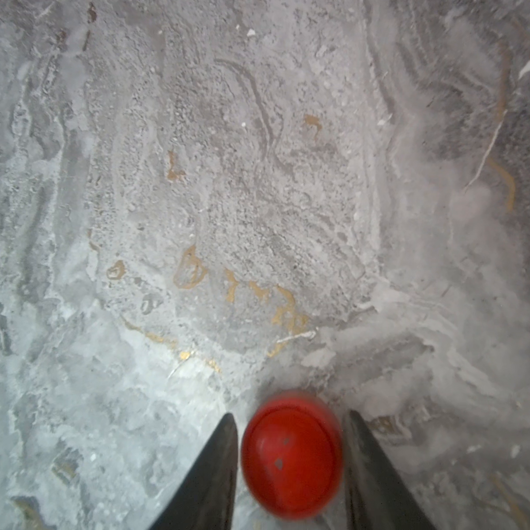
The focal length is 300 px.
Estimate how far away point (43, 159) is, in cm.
14.4
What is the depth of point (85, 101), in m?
0.145
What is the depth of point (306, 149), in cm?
12.1
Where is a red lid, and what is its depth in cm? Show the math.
Location: (291, 453)
Opposite edges: (241, 455), (341, 455)
Apparent size = 341 - 241 = 100 px
Actual size ≈ 3.0 cm
Depth = focal length · actual size / apparent size = 300 · 3.0 / 100 = 9.0 cm
